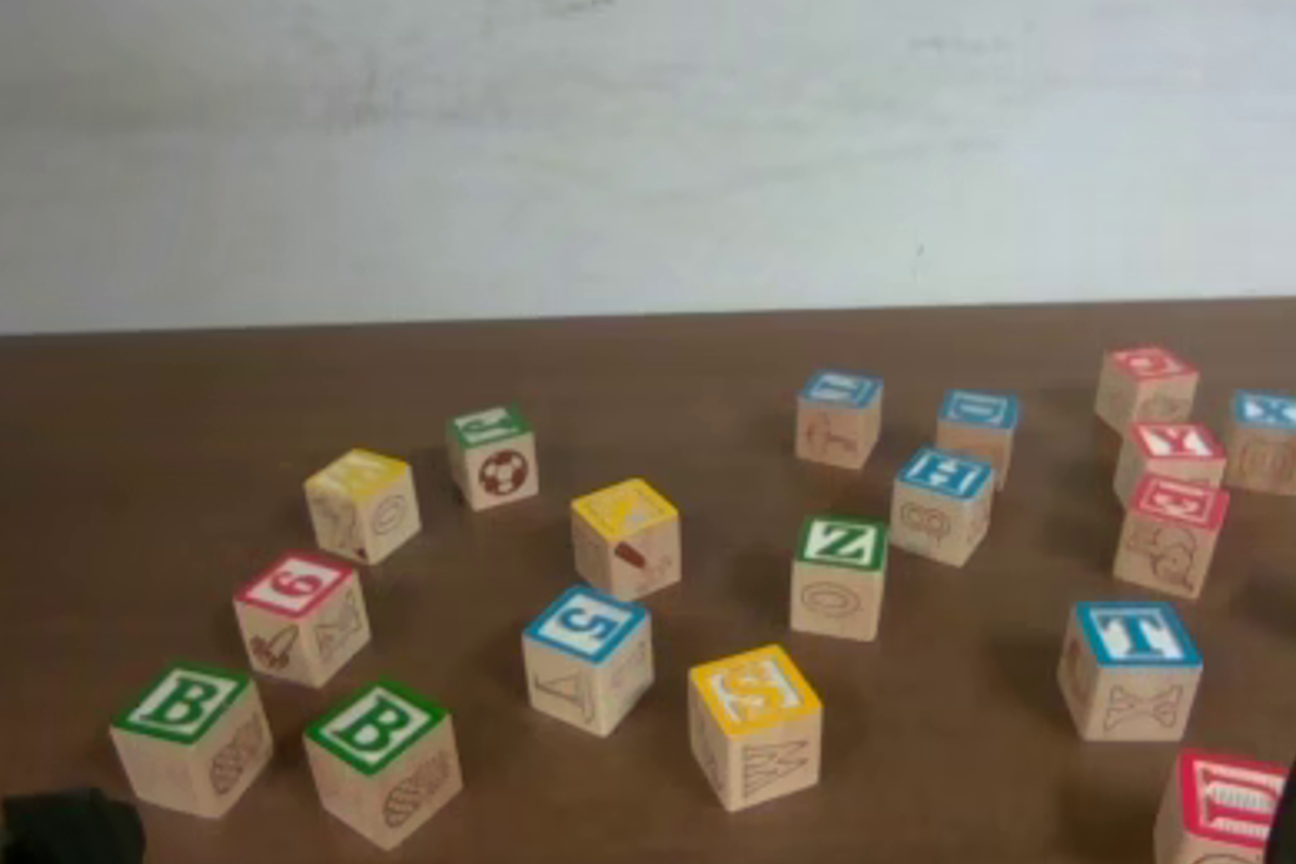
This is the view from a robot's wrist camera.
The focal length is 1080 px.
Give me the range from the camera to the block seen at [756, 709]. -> 30.3 cm
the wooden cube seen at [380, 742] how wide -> 4.4 cm
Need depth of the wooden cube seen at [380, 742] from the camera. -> 29.5 cm
